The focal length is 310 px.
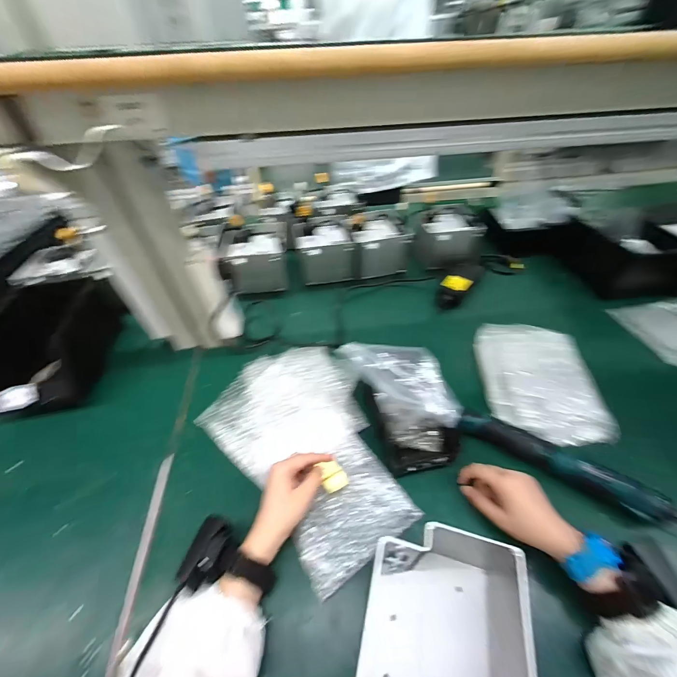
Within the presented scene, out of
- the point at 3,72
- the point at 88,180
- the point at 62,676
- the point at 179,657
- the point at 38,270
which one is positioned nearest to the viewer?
the point at 3,72

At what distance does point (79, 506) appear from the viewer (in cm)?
43.8

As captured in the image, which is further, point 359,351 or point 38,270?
point 38,270

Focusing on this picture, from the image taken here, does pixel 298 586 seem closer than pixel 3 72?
No

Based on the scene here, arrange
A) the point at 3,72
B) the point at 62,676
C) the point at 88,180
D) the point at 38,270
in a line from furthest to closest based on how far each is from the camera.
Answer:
1. the point at 38,270
2. the point at 88,180
3. the point at 62,676
4. the point at 3,72

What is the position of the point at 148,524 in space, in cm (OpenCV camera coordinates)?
(-25.2, 24.6, 40.5)

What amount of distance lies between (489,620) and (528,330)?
0.481 metres

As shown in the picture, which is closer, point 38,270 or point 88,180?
point 88,180

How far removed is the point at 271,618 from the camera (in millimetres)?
328

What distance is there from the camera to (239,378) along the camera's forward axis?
21.83 inches

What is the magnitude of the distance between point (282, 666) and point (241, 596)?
77mm

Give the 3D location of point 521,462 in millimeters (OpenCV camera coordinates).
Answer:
(259, 175, 431)

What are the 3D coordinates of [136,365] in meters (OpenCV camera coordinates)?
(-0.390, 0.052, 0.591)

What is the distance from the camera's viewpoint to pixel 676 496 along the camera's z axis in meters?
0.448

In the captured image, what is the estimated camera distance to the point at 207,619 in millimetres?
293

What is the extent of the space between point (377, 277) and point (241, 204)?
41.5 cm

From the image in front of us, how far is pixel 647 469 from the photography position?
1.540ft

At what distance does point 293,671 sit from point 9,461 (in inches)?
20.10

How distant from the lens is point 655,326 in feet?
2.371

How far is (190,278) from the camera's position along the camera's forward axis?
506mm

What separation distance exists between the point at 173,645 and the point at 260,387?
1.049 feet

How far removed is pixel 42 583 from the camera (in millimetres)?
376

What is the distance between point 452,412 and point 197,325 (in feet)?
1.527
